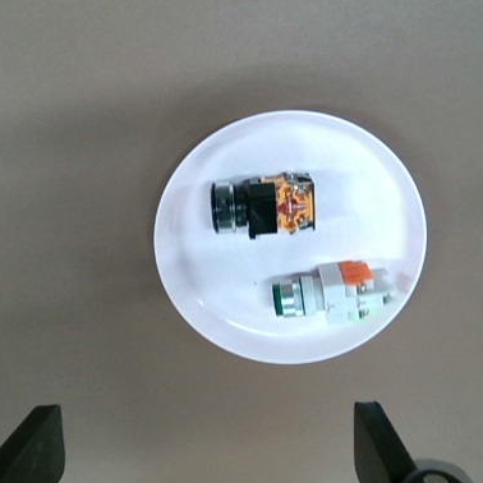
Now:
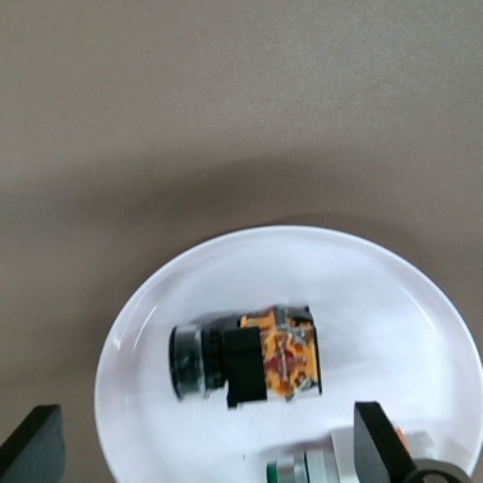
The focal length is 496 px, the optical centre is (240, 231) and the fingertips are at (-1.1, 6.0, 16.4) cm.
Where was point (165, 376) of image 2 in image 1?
[207, 217]
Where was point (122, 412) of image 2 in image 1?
[171, 246]
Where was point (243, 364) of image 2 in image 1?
[262, 208]
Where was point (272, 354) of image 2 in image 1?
[283, 200]
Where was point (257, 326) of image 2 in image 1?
[273, 182]
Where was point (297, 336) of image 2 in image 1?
[300, 189]
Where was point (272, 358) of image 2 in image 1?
[282, 203]
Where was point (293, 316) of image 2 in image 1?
[297, 176]
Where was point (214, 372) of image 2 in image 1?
[241, 213]
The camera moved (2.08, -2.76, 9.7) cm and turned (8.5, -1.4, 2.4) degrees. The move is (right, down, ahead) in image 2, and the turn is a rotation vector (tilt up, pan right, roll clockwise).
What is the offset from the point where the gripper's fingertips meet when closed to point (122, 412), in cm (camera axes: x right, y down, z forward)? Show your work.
Match in image 1: (171, 246)
Lens distortion: small
Without the rotation = (171, 246) rotated by (-8.5, 1.4, -2.4) degrees = (185, 323)
Shift in y = 323 - 412 = -89 px
Pixels from centre = 323 - 231 = 92 px
Depth = (focal length * move down - pixels from centre * move ahead) / shift = (496 * (-2.76) - 92 * 9.7) / (-89) = (-1368.96 - 892.4) / (-89) = -2261.36 / (-89) = 25.4 cm
Right of the camera = (x - centre x) * depth / focal length = (122 - 240) * 25.4 / 496 = -6.0 cm
Down from the camera = (y - centre y) * depth / focal length = (412 - 231) * 25.4 / 496 = 9.3 cm
Offset = (right, down, depth) - fingertips = (-6.0, 9.3, 25.4) - (-1.1, 6.0, 16.4) = (-4.9, 3.3, 9.0) cm
Would the fingertips close on that exact spot? no
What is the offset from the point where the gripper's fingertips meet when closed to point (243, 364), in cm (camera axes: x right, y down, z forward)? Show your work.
Match in image 1: (262, 208)
Lens distortion: small
Without the rotation = (262, 208) rotated by (-8.5, 1.4, -2.4) degrees = (275, 281)
Shift in y = 281 - 364 = -83 px
Pixels from centre = 281 - 231 = 50 px
Depth = (focal length * move down - pixels from centre * move ahead) / shift = (496 * (-2.76) - 50 * 9.7) / (-83) = (-1368.96 - 485) / (-83) = -1853.96 / (-83) = 22.3 cm
Right of the camera = (x - centre x) * depth / focal length = (243 - 240) * 22.3 / 496 = 0.1 cm
Down from the camera = (y - centre y) * depth / focal length = (364 - 231) * 22.3 / 496 = 6.0 cm
Offset = (right, down, depth) - fingertips = (0.1, 6.0, 22.3) - (-1.1, 6.0, 16.4) = (1.2, 0.0, 5.9) cm
Would the fingertips close on that exact spot? no
